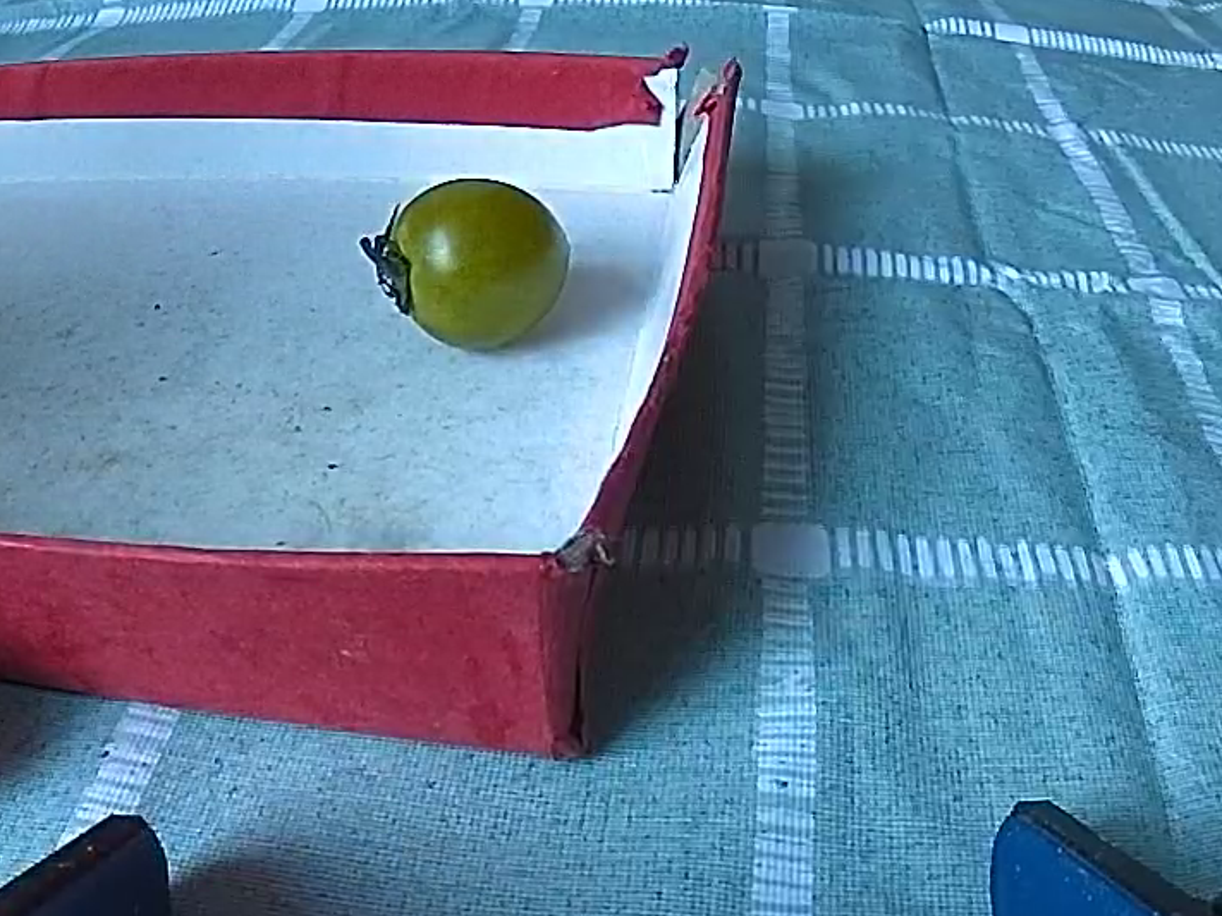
1. I'm about to grab the green tomato located at (466, 256). How wide is it? (Unit: centimetres) Reply in plain English.
That'd be about 3.2 cm.
2. The green tomato located at (466, 256) — depth? (Unit: centimetres) Reply in plain English.
Estimated at 22.8 cm.
